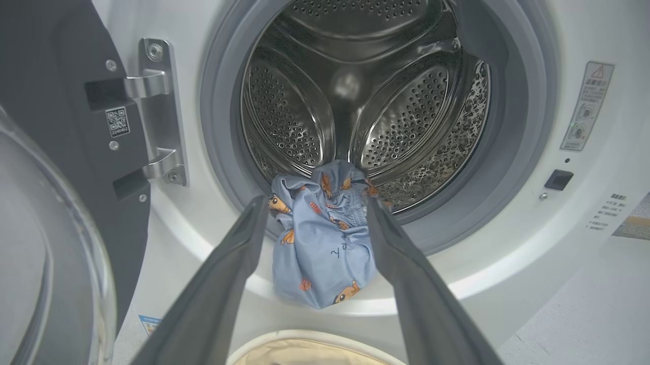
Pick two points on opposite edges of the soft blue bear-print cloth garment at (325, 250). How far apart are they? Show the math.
Actual size ~ 19.1 cm
Edges: (321, 166), (328, 306)
Apparent size = sqrt((328 - 321)**2 + (306 - 166)**2) = 140 px
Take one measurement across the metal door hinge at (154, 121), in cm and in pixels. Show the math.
Actual size ~ 12.1 cm
Edges: (145, 38), (161, 178)
Apparent size = sqrt((161 - 145)**2 + (178 - 38)**2) = 141 px
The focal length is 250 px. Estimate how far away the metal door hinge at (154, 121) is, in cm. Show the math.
Distance = focal length * actual size / apparent size = 250 * 12.1 / 141 = 21.5 cm
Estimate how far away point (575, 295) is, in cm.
76.5
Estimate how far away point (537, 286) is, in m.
0.32
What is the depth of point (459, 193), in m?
0.32
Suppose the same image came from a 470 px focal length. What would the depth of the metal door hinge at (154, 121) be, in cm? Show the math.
Distance = focal length * actual size / apparent size = 470 * 12.1 / 141 = 40.3 cm
